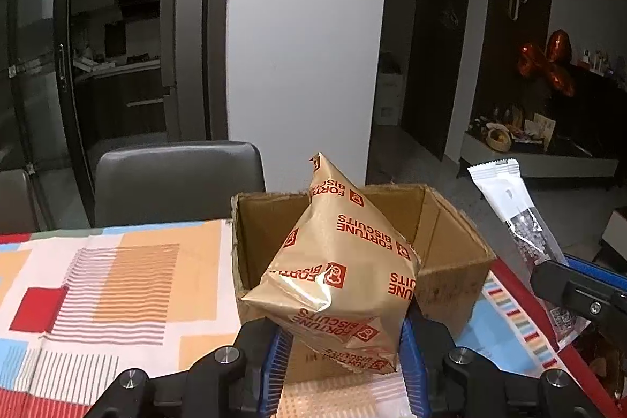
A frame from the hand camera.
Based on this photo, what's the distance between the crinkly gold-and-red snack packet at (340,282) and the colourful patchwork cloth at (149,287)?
42.8 cm

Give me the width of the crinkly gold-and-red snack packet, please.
4.4 cm

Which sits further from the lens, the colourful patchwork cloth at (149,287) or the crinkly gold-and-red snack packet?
the colourful patchwork cloth

